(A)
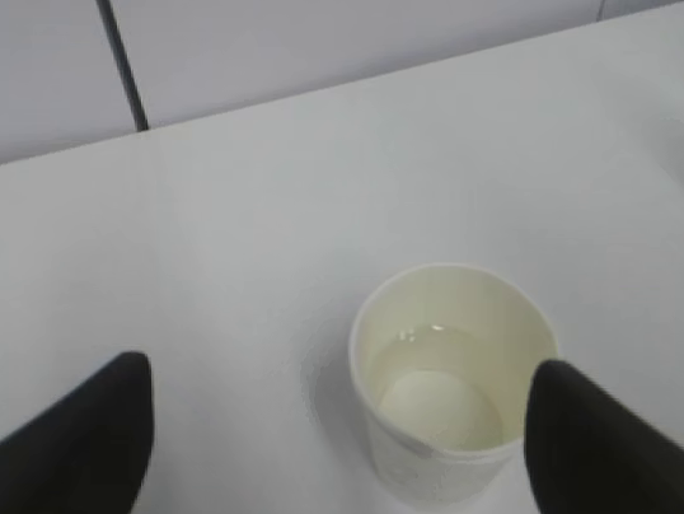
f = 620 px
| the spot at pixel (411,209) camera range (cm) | 38 |
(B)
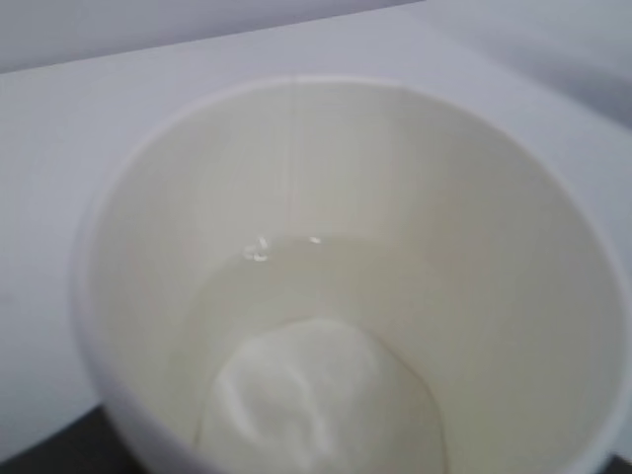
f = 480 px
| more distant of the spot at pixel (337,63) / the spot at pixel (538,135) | spot at pixel (337,63) |
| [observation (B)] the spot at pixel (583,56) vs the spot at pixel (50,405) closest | spot at pixel (50,405) |
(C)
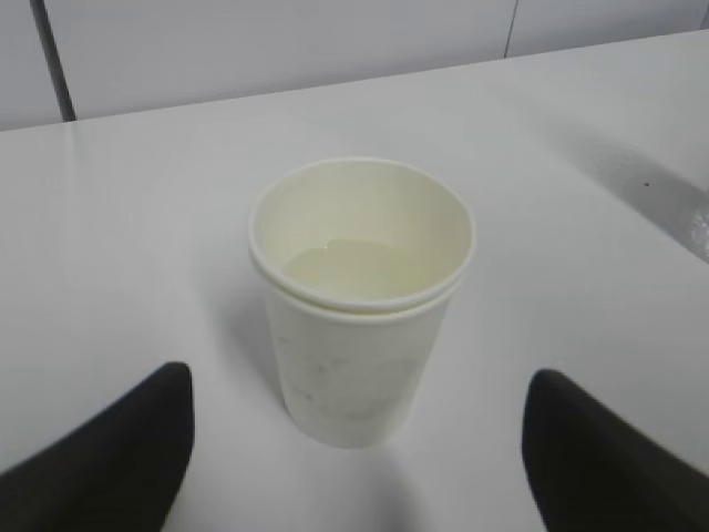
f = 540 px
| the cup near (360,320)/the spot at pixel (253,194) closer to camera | cup near (360,320) |
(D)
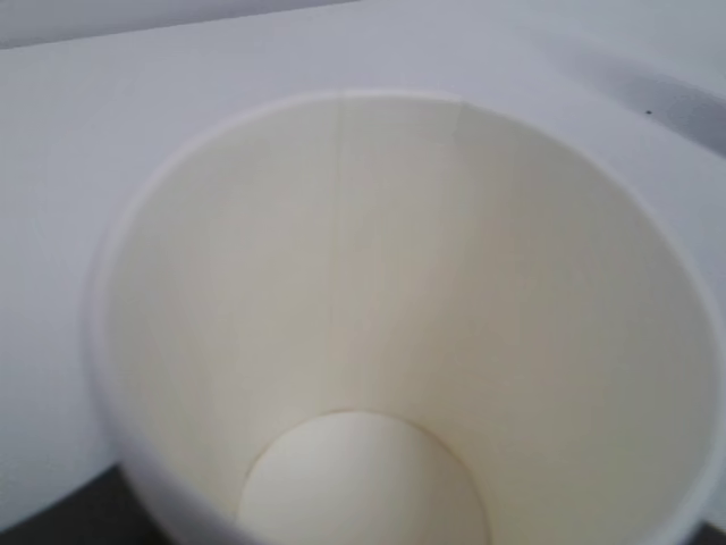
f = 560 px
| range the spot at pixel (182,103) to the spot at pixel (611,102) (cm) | 22 |
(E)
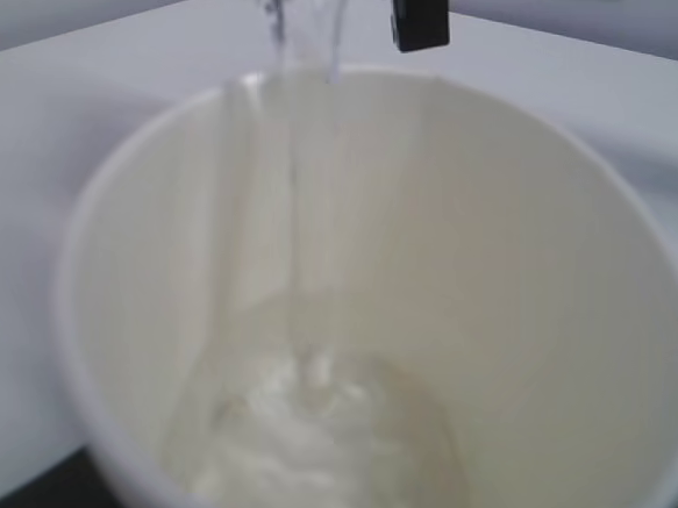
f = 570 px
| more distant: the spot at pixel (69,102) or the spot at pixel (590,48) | spot at pixel (590,48) |
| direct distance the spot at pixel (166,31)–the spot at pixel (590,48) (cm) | 40 |
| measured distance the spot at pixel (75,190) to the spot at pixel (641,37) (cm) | 56 |
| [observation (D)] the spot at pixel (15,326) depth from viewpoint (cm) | 15 |
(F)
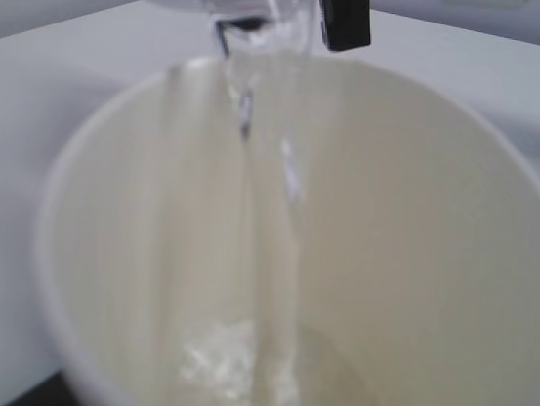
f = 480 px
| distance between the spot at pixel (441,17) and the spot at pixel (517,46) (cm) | 11 |
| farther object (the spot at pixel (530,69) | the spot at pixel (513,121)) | spot at pixel (530,69) |
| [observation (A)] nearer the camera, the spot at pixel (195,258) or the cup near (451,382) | cup near (451,382) |
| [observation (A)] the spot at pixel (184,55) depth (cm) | 42 |
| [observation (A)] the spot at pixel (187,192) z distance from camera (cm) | 39 |
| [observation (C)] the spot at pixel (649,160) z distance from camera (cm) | 39 |
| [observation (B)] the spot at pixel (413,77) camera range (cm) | 30 |
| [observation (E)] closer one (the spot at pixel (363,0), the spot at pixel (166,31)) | spot at pixel (166,31) |
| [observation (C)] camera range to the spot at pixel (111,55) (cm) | 38 |
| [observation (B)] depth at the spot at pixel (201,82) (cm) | 28 |
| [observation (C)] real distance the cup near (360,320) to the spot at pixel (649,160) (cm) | 33 |
